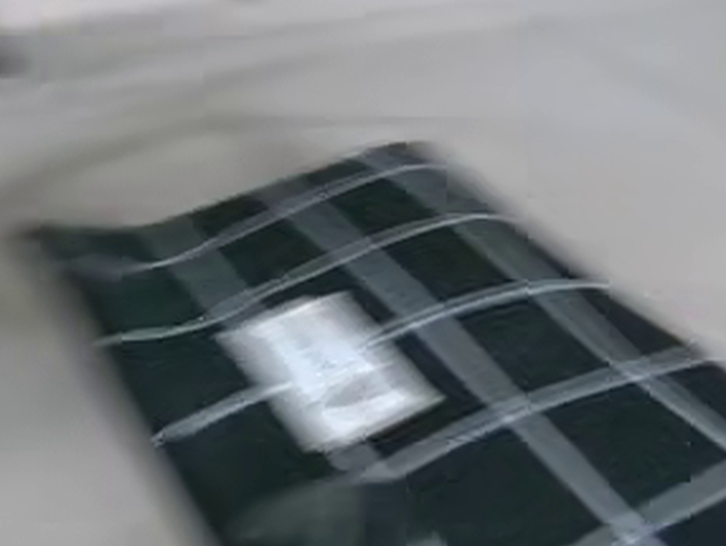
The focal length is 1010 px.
### Point x=425, y=280 — depth? [centimeters]
25.4 cm

### Point x=384, y=153 — depth? [centimeters]
32.1 cm

### Point x=283, y=173 — depth? [centimeters]
32.7 cm

### Point x=701, y=420 — depth? [centimeters]
20.1 cm

### Point x=653, y=493 — depth? [centimeters]
18.4 cm

### Point x=250, y=222 — depth? [centimeters]
28.8 cm

